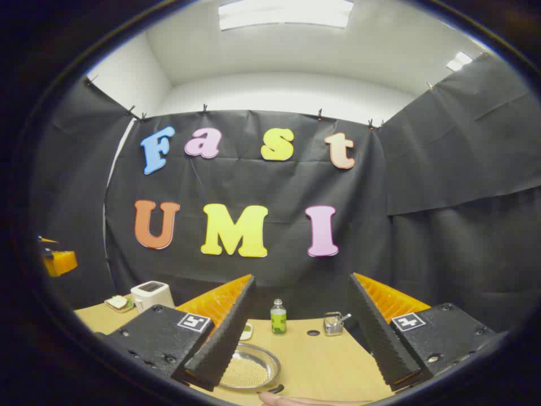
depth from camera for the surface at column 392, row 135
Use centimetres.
86.3 cm

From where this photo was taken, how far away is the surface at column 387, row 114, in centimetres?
115.2 cm

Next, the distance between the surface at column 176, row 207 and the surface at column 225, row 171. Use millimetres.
378 mm

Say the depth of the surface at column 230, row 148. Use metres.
1.075 m

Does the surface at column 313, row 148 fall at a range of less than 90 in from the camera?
yes

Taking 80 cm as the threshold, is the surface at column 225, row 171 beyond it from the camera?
yes

